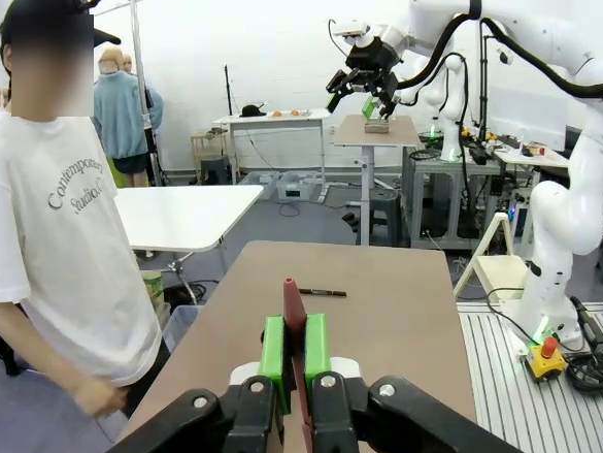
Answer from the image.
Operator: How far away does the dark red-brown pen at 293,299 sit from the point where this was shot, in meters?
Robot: ~0.15 m
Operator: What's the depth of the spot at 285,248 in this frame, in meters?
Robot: ~1.12 m
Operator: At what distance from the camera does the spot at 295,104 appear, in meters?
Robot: ~4.25 m
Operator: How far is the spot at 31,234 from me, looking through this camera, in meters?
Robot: ~0.53 m
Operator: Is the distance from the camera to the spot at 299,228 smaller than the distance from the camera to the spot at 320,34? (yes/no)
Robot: Yes
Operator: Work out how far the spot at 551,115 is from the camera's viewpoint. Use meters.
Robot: ~1.97 m
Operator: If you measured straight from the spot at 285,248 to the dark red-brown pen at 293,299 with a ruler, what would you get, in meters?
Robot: ~0.97 m
